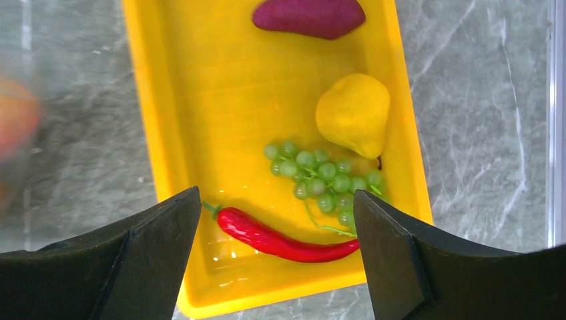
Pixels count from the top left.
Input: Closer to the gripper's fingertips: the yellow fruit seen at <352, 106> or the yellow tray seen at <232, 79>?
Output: yellow fruit
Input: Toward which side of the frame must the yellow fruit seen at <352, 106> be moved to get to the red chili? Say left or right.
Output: left
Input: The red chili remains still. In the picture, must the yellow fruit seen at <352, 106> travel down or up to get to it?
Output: down
